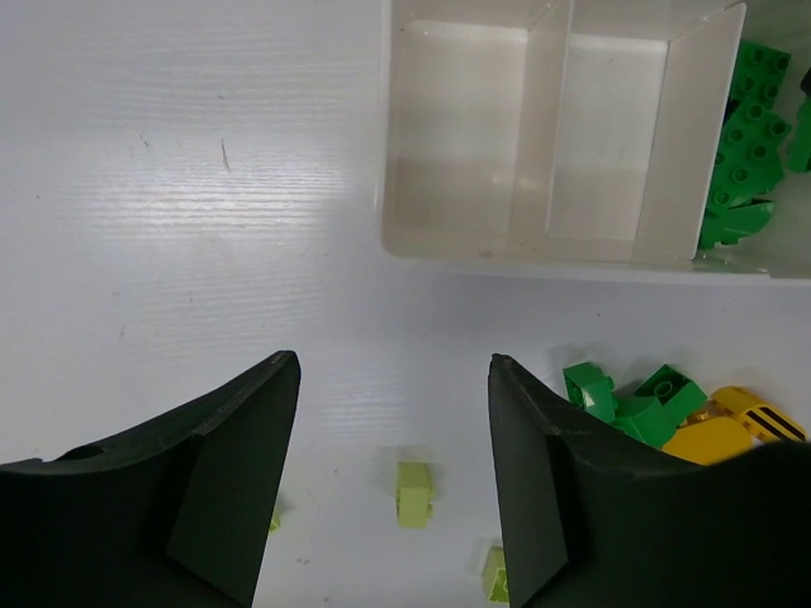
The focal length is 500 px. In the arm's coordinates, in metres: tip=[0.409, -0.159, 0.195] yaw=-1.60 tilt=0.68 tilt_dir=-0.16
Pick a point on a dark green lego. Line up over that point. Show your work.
Dark green lego: pixel (679, 395)
Going straight down, the gripper lands at: (368, 277)
Error right in the image ≈ 0.206 m
Error up in the image ≈ -0.077 m
Image right, in the arm's axes = (cos(yaw), sin(yaw)) = (cos(-1.60), sin(-1.60)) = (-0.029, -1.000)
Image up, in the arm's axes = (-sin(yaw), cos(yaw)) = (1.000, -0.029)
Move = error right × image right + error up × image up = 0.206 × (-0.029, -1.000) + (-0.077) × (1.000, -0.029) = (-0.083, -0.204) m
New position = tip + move = (0.409, -0.159) + (-0.083, -0.204) = (0.326, -0.363) m
Length of the move = √((-0.083)² + (-0.204)²) = 0.220 m
Lined up before the move (within 0.02 m)? 0.220 ≥ 0.02, so no
